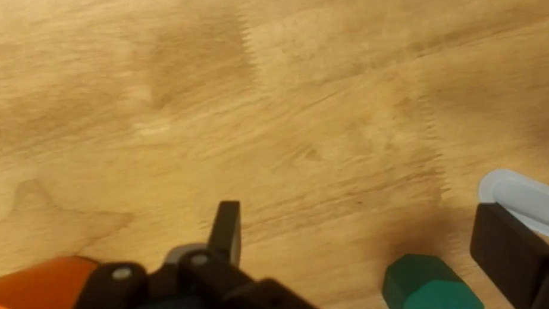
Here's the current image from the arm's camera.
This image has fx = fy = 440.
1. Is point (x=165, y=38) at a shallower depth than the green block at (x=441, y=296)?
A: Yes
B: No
B: No
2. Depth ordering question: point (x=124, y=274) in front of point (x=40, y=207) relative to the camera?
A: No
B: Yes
B: Yes
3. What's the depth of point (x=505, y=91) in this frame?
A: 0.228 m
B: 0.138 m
A: 0.228 m
